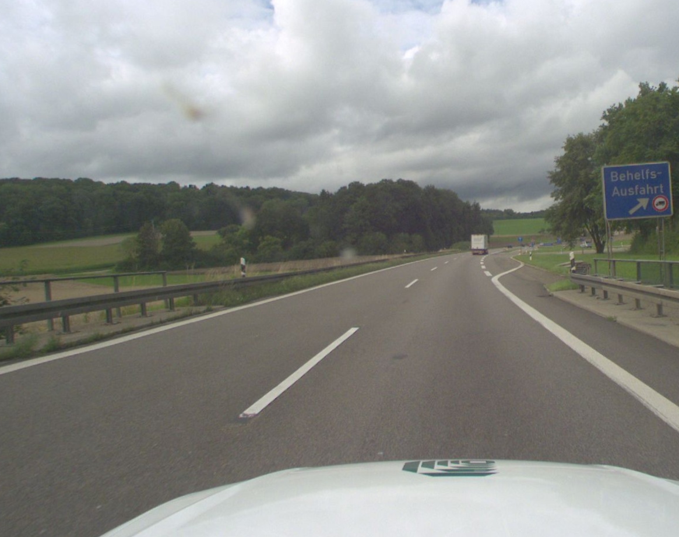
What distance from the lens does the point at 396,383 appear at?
641 centimetres

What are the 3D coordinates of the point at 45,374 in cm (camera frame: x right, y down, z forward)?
(-354, 128, 789)

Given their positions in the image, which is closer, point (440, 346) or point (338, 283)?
point (440, 346)

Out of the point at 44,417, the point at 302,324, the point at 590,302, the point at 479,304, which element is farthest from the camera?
the point at 479,304

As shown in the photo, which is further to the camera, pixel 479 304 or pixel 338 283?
pixel 338 283

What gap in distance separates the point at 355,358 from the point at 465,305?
300 inches

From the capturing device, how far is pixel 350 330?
10.8 meters

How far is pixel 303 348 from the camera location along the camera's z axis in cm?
903

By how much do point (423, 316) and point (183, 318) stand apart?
18.2 ft

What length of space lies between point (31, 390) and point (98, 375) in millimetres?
815

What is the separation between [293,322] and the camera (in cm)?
1243

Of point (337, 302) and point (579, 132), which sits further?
point (579, 132)

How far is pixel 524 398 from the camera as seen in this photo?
5.49 m

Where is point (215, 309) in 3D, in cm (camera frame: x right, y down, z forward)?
(-303, 105, 1564)

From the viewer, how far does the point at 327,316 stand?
13.2 metres

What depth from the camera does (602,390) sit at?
558cm

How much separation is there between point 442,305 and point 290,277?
1020 centimetres

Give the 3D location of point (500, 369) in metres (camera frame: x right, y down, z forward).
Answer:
(2.05, 1.24, 6.84)

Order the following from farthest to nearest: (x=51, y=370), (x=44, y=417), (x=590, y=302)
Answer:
(x=590, y=302) → (x=51, y=370) → (x=44, y=417)

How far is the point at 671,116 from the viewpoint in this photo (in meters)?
37.9

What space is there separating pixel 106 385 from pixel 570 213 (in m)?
67.3

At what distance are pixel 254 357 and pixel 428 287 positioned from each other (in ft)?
47.2

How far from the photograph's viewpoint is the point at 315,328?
11348 millimetres
